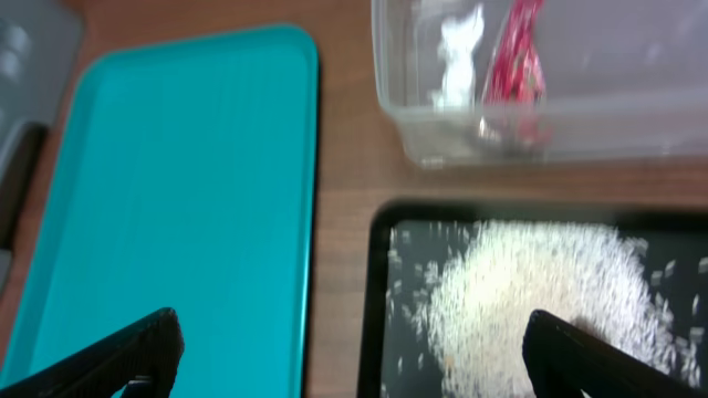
Left of the end effector or right of it, where's the black tray at (672, 228)?
right
Compute the distance from the fingertips to the teal tray at (178, 222). Round it. Say it as you would aloud.
thirty-two centimetres
If the gripper moves 40 centimetres in the direction it points, is it still short of the black tray at (672, 228), or not? (Y/N)
N
